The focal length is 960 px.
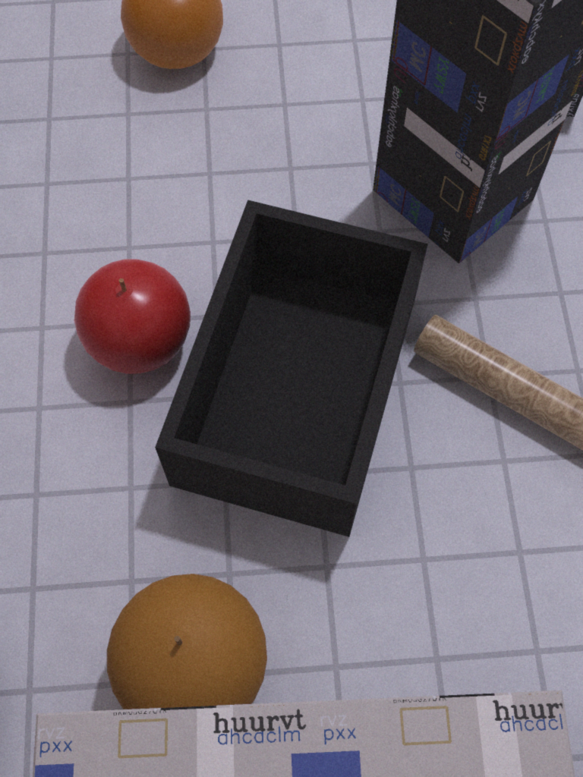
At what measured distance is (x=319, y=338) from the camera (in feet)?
1.856

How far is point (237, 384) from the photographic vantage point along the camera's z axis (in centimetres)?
55.4

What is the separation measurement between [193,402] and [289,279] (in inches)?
4.70

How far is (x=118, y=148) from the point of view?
2.055 ft

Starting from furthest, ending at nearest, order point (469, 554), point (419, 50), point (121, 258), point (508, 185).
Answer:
point (121, 258), point (508, 185), point (469, 554), point (419, 50)

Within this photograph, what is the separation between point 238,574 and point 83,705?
0.333ft

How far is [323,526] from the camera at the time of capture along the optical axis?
0.517m

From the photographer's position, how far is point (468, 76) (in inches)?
18.31

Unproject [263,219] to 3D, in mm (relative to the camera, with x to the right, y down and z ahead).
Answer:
(-16, -94, 536)

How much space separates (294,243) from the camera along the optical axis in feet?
1.803

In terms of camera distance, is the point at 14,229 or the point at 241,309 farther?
the point at 14,229

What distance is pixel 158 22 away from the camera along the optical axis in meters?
0.603

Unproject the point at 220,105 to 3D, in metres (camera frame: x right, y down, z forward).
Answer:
(-0.047, -0.188, 0.640)

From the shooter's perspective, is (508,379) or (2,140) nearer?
(508,379)

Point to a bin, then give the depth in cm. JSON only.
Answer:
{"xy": [292, 367], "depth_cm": 55.8}

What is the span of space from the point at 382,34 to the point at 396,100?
0.542ft

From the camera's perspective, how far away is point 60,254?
593 millimetres

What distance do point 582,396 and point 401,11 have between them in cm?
23.6
